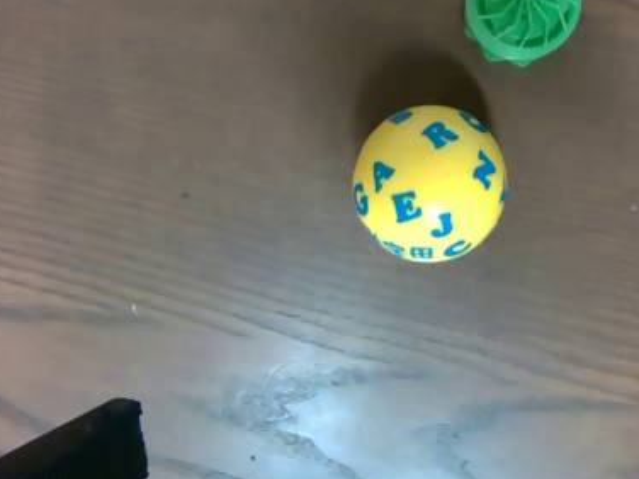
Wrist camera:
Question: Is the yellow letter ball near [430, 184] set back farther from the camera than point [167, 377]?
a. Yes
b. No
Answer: b. No

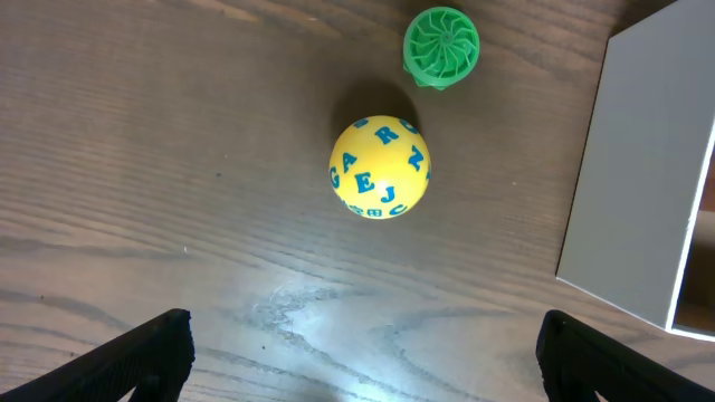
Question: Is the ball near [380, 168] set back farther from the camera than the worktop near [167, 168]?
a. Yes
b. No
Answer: b. No

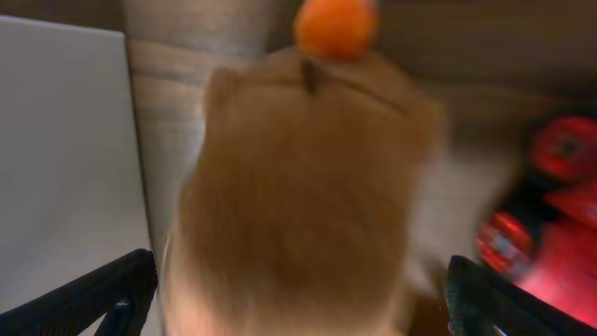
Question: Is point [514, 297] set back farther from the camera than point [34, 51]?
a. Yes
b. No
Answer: b. No

